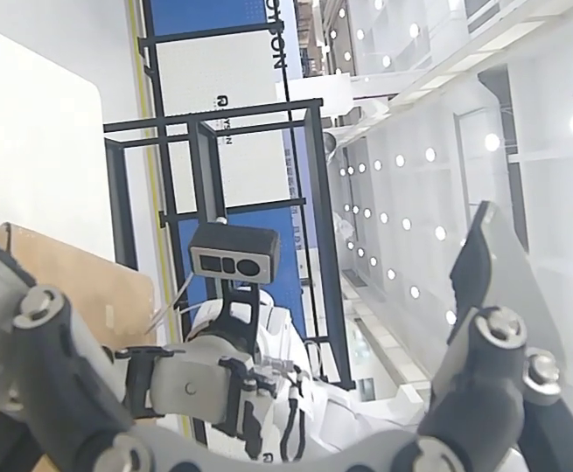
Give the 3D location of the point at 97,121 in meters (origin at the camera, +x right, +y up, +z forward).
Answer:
(-0.376, 0.225, 0.799)

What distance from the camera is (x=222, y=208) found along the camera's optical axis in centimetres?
143.5

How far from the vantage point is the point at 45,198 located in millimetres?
590

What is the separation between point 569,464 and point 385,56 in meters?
5.870

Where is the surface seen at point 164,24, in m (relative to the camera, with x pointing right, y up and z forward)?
(-0.960, 1.662, 3.107)

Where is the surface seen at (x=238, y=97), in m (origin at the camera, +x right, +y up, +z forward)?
(-0.377, 1.086, 3.195)

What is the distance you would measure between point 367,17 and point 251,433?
5.812 m

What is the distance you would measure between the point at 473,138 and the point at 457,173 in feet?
1.844

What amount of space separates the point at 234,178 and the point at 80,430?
10.696ft

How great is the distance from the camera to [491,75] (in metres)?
4.864

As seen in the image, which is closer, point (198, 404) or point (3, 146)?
point (198, 404)

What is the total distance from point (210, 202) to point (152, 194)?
2026 mm

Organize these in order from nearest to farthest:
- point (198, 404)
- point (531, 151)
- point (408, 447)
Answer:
point (408, 447) < point (198, 404) < point (531, 151)

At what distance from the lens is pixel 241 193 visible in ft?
10.797

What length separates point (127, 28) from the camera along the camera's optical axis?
2826 mm

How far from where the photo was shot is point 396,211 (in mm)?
6656

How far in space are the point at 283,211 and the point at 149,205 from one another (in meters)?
1.014

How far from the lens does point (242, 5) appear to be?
10.305ft

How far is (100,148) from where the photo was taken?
0.803 m

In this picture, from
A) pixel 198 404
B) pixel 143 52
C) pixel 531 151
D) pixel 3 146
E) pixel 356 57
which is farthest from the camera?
pixel 356 57

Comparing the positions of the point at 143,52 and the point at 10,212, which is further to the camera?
the point at 143,52

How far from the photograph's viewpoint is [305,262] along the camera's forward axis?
3.375 metres

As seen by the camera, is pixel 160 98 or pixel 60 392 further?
pixel 160 98
